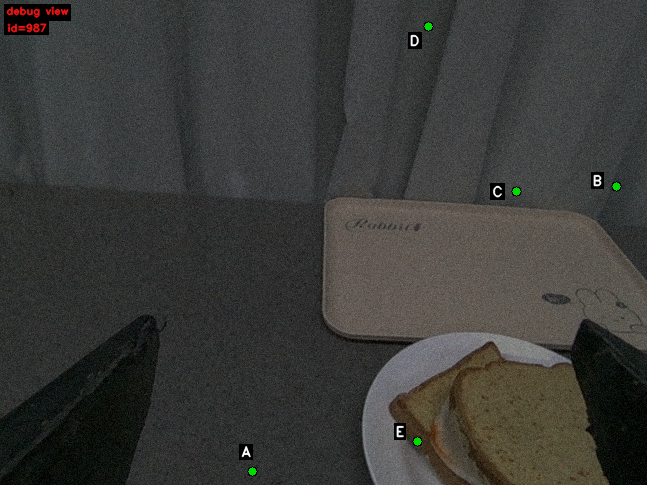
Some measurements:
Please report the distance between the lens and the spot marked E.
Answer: About 37.2 centimetres
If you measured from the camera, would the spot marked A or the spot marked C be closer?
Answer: The spot marked A
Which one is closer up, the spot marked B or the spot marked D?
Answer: The spot marked D
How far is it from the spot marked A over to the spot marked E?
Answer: About 12.4 centimetres
